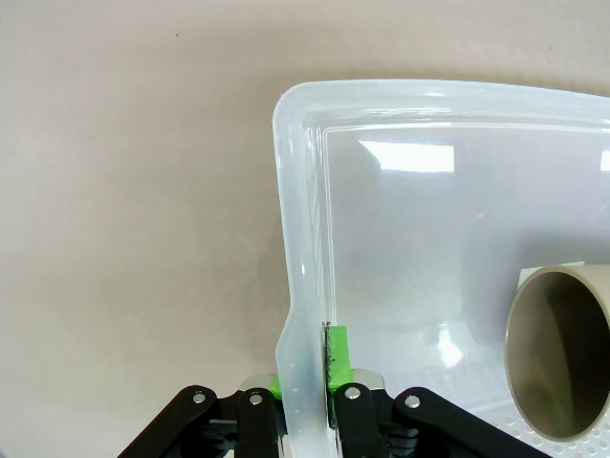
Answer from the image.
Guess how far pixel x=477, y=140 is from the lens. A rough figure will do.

Depth: 6 inches.

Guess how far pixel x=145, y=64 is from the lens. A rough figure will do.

Depth: 6 inches.

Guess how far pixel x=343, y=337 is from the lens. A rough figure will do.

Depth: 5 inches.

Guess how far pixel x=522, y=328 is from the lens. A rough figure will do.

Depth: 7 inches.

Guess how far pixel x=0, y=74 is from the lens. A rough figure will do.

Depth: 6 inches.

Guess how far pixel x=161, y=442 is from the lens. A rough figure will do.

Depth: 3 inches.

